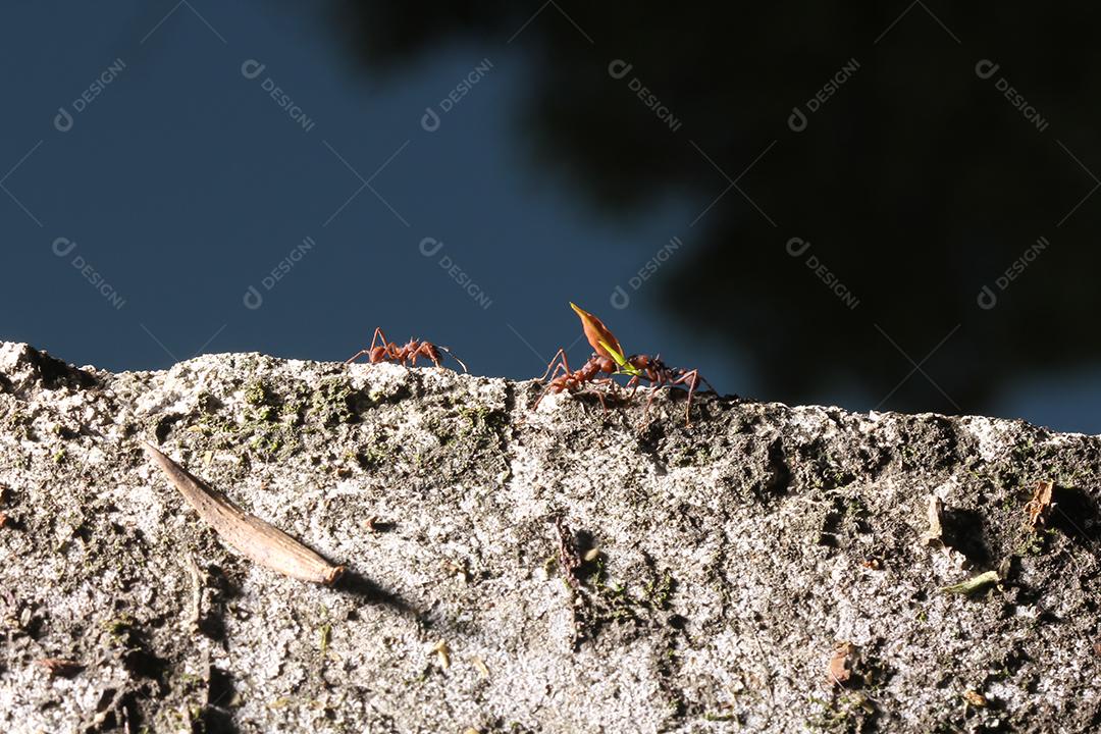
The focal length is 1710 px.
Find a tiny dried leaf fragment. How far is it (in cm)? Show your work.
Location: (248, 529)
Edges: (142, 446), (329, 584)
Span in the image = √((329 - 142)² + (584 - 446)²) = 232 px
Real span ≈ 2.3 cm
Distance from the camera = focal length × real span / span in the image = 1710 × 2.3 / 232 = 17.0 cm
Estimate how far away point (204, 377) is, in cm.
18.0
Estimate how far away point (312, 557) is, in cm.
16.7
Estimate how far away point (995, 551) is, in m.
0.172
